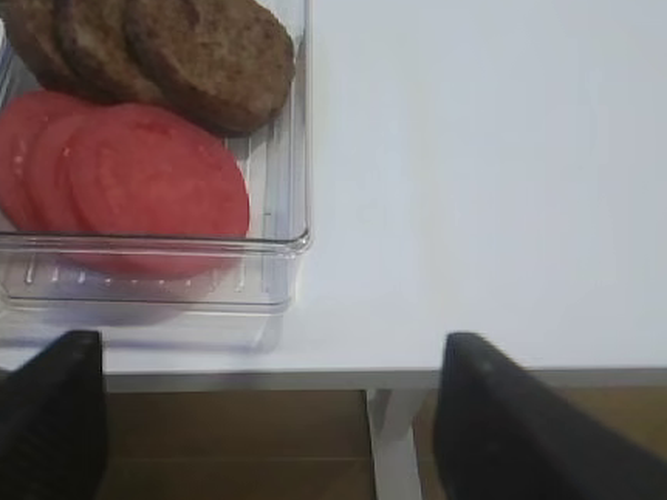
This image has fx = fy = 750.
Query: What depth does the camera see the patty bin at (x=294, y=116) at (cm)? Reply in plain English.
Result: 37.4 cm, roughly.
Query: What depth does the camera see pixel (x=99, y=160) at (cm)? Reply in plain English.
Result: 29.4 cm, roughly.
Query: What depth does the camera see pixel (x=653, y=138) at (cm)? Reply in plain English.
Result: 38.8 cm, roughly.
Query: What depth does the camera see pixel (x=175, y=127) at (cm)? Reply in plain English.
Result: 32.9 cm, roughly.
